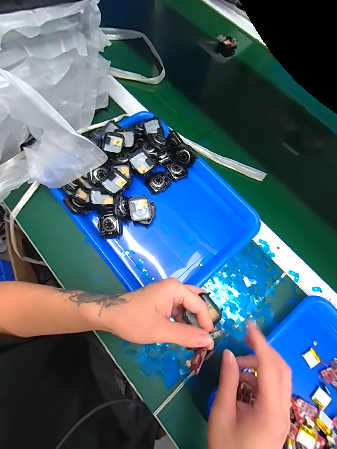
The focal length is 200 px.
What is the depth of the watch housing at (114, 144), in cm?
38.2
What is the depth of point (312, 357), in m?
0.307
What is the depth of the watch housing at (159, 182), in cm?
37.9
